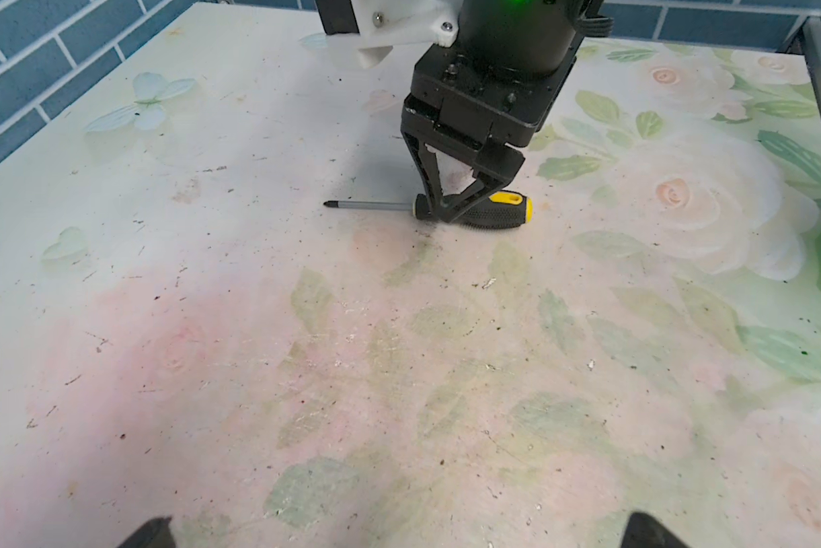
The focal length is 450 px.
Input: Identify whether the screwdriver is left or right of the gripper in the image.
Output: right
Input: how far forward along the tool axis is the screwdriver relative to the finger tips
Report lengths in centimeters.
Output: 23.7
